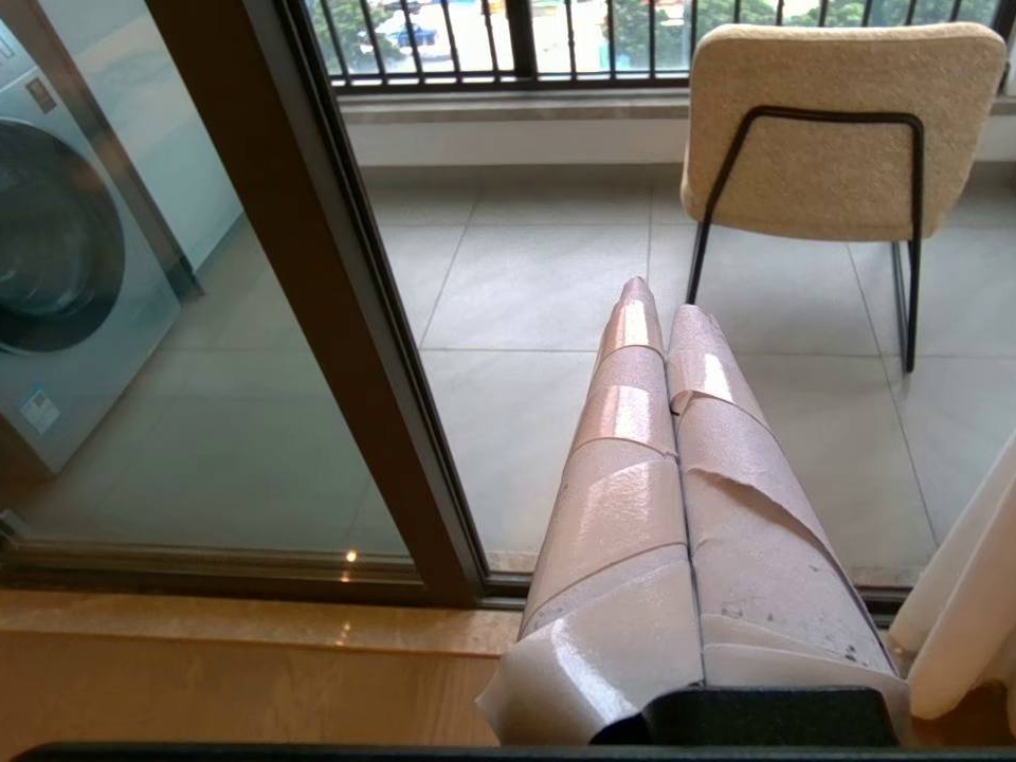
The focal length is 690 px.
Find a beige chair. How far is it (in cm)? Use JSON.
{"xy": [826, 137], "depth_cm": 131.7}
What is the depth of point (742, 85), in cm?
127.5
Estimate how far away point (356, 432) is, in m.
0.94
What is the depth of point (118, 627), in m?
1.31
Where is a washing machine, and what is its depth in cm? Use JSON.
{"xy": [26, 212], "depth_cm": 72.4}
